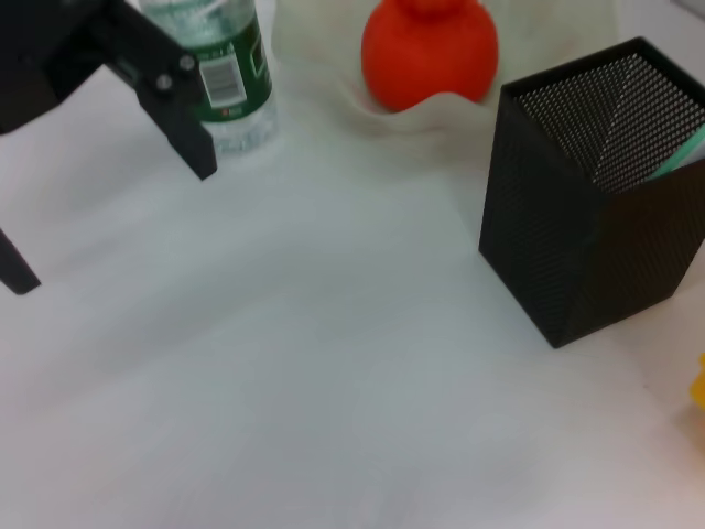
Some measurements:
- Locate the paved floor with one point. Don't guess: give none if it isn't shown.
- none
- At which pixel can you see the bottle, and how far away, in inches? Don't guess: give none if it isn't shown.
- <221, 77>, 15 inches
